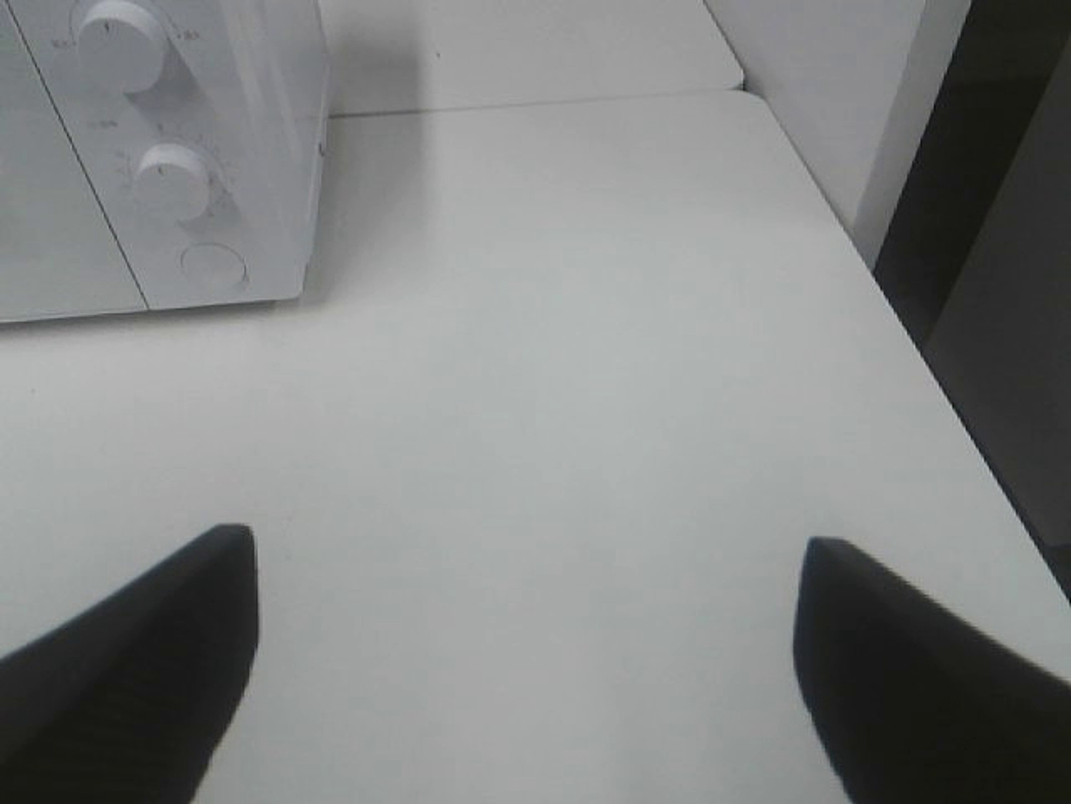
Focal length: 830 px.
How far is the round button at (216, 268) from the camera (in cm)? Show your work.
Physical size: about 3.4 cm
Endpoints: (183, 268), (245, 268)
Size in pixels = 245 - 183 = 62 px
Depth = focal length * physical size / size in pixels = 830 * 3.4 / 62 = 45.5 cm
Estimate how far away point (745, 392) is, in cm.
46.8
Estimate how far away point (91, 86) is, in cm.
41.0
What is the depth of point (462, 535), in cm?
40.7
